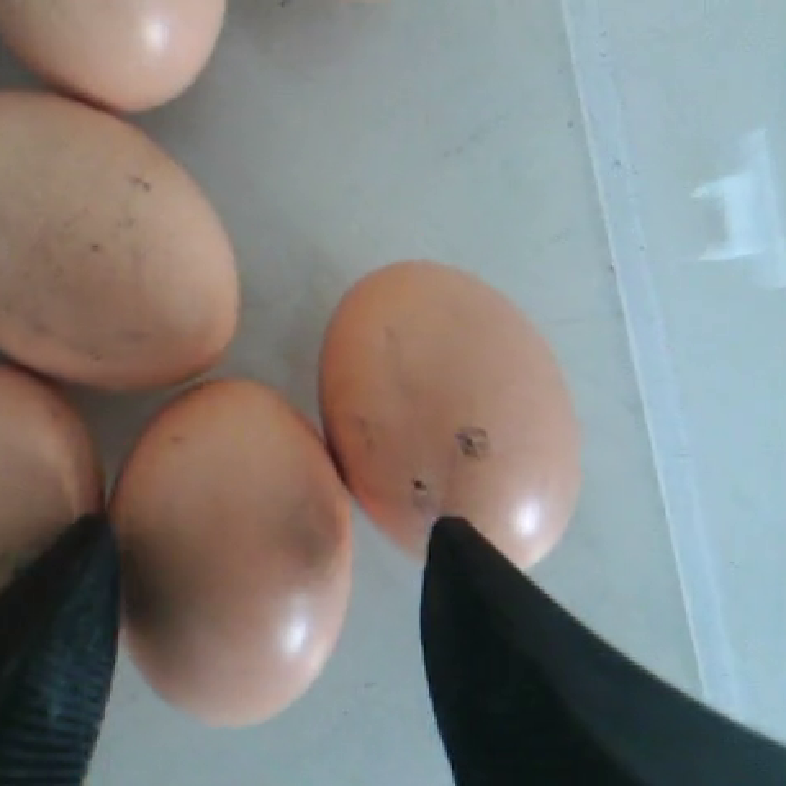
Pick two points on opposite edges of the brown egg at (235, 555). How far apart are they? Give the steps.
True span ≈ 5.5 cm
Opposite edges: (214, 383), (257, 722)
Span in pixels = √((257 - 214)² + (722 - 383)²) = 342 px
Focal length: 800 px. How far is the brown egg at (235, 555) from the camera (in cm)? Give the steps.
Depth = focal length × true span / span in pixels = 800 × 5.5 / 342 = 12.9 cm
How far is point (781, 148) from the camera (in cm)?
18.3
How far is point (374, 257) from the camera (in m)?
0.168
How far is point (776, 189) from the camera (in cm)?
18.3
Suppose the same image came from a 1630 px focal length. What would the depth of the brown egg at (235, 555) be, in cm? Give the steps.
Depth = focal length × true span / span in pixels = 1630 × 5.5 / 342 = 26.2 cm
